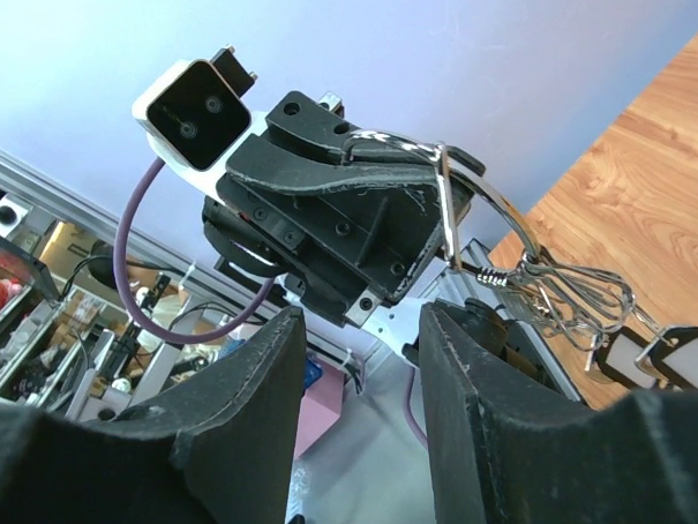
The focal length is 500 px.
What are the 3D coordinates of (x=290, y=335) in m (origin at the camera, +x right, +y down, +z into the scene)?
(-0.014, 0.018, 0.122)

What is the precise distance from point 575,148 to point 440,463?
2.357ft

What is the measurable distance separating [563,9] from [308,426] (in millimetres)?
718

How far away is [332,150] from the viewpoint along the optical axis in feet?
0.673

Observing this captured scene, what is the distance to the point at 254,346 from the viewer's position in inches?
4.33

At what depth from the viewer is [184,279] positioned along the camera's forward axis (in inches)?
30.32

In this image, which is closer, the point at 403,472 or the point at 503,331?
the point at 503,331

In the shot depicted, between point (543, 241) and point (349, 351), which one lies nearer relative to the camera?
point (543, 241)

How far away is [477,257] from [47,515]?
0.748 metres

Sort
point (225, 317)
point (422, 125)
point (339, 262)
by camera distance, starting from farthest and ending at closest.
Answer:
point (225, 317) > point (422, 125) > point (339, 262)

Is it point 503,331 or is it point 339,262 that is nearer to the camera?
point 339,262

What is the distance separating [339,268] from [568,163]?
0.615 metres

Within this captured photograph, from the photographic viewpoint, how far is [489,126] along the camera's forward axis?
0.699m

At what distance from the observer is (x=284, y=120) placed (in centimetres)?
22.5

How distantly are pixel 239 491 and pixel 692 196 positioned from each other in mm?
553

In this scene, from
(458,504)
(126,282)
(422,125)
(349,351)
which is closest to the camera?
(458,504)

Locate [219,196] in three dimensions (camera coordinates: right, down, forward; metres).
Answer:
(-0.061, -0.031, 0.237)

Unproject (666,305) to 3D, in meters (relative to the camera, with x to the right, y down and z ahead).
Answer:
(0.292, 0.040, 0.444)

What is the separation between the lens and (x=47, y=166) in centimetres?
69.7

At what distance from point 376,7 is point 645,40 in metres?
0.367

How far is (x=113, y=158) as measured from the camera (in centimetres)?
69.6

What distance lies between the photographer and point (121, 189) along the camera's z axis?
71.8 centimetres

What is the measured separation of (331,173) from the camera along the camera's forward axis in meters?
0.196
